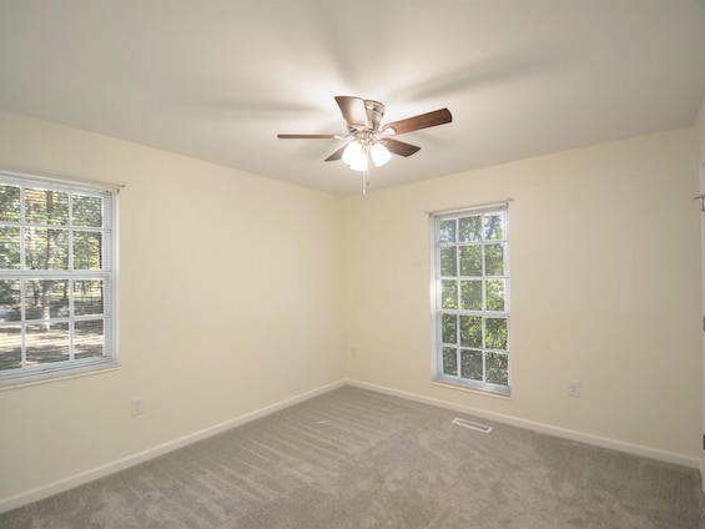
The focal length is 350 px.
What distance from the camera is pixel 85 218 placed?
250 cm

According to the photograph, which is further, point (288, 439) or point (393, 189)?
point (393, 189)

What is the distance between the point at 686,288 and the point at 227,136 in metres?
3.53

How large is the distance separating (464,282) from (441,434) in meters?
1.53

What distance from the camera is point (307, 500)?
7.21ft

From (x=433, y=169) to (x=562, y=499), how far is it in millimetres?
2777

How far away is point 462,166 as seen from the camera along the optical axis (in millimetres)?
3479

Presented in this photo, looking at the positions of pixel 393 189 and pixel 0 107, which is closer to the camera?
pixel 0 107

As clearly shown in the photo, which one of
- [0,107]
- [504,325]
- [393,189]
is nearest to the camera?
[0,107]

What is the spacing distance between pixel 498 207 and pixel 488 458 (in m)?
2.22

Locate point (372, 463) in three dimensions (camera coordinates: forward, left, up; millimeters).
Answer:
(2638, -145, -1481)

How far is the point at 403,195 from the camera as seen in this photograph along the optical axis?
4.12m

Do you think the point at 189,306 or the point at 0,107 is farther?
the point at 189,306

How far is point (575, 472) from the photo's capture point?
253 cm

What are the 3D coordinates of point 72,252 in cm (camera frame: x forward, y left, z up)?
(244, 198, 8)

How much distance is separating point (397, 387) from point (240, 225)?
255 cm

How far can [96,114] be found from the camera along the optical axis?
2.21m

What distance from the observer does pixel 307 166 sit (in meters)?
3.38

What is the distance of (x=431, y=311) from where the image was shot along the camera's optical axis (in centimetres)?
391

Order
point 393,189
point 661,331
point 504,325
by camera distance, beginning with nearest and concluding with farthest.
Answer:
point 661,331, point 504,325, point 393,189

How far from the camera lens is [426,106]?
2212 millimetres

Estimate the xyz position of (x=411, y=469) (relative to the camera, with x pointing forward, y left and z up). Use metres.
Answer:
(2.55, -0.42, -1.47)

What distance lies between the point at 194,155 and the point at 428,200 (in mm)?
2394
